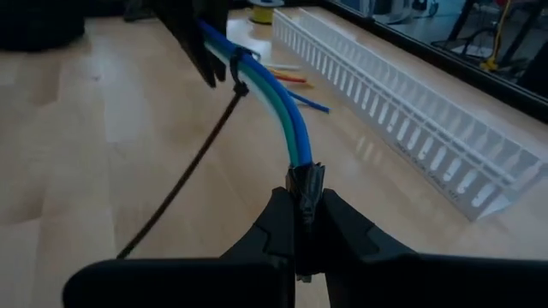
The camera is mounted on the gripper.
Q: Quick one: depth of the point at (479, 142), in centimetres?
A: ~26.3 centimeters
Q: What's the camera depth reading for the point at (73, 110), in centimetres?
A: ~29.6 centimeters
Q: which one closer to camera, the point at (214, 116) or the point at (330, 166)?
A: The point at (330, 166)
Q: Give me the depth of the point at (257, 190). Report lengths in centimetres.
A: ~24.0 centimeters
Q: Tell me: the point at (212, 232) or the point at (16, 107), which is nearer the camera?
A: The point at (212, 232)
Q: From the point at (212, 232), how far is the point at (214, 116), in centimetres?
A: ~15.2 centimeters
